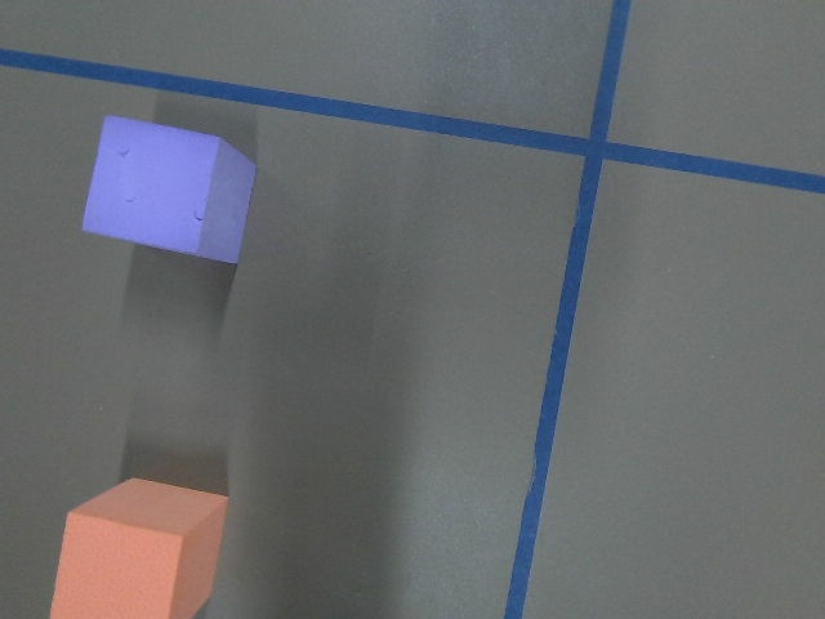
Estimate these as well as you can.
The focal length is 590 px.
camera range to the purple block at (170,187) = 29.7 cm.
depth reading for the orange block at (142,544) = 29.4 cm.
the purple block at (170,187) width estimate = 8.1 cm.
